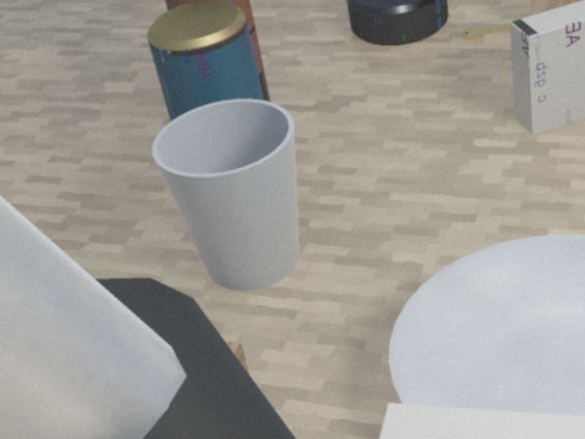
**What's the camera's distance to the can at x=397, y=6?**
About 86.4cm from the camera.

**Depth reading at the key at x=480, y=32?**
It's roughly 87.3cm from the lens.

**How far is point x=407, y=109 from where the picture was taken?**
Somewhere near 79.9cm.

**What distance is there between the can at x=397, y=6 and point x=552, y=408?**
It comes to 43.2cm.

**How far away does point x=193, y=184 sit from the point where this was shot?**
It's about 59.8cm away.

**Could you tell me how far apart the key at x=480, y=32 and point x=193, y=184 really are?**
Best guess: 37.2cm.

